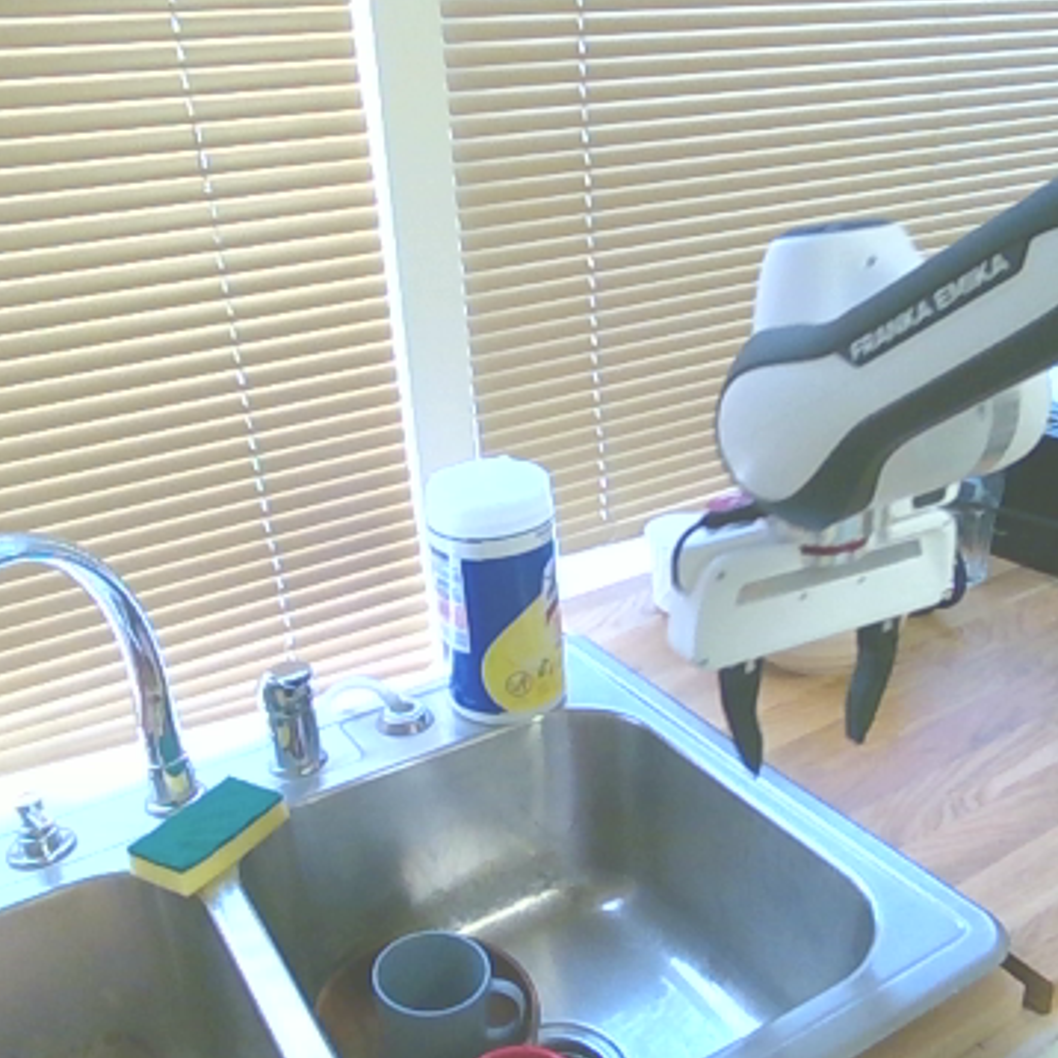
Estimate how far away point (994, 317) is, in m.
0.452
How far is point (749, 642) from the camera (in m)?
0.713
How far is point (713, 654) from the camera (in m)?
0.704
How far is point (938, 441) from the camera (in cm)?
55.4
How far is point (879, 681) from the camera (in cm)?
78.4
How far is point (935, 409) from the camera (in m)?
0.483
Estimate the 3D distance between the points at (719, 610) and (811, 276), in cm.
20.0
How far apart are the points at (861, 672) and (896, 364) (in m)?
0.339
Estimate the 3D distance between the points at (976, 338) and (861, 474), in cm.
8.7
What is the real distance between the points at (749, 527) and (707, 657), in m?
0.082
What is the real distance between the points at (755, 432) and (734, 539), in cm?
15.5
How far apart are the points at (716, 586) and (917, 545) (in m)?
0.153
